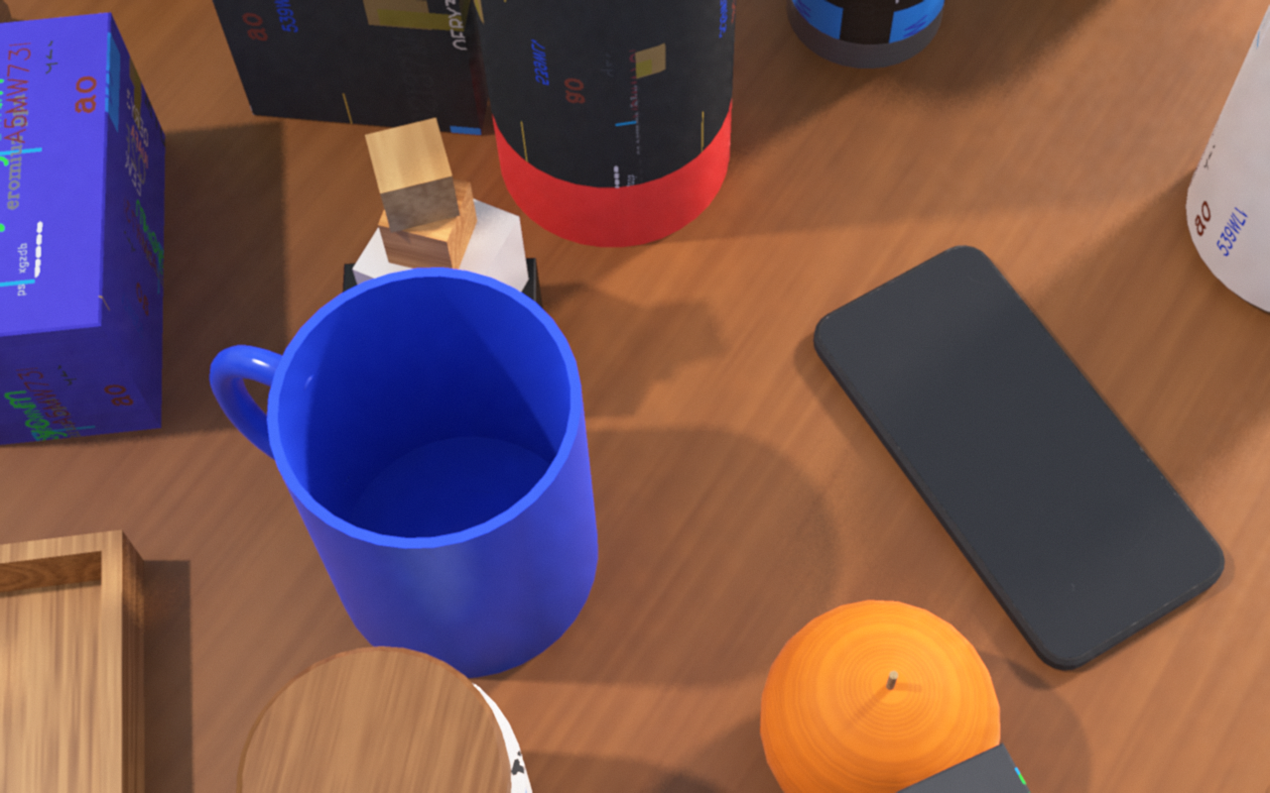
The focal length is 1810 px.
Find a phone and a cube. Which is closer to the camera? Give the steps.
Phone: at (1018, 457), depth ~ 61.9 cm
Cube: at (413, 174), depth ~ 54.1 cm
Comparison: 54.1 < 61.9
Closer: cube
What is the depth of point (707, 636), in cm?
60.1
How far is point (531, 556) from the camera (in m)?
0.530
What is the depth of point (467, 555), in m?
0.506
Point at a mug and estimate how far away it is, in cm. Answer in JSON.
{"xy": [433, 455], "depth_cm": 63.0}
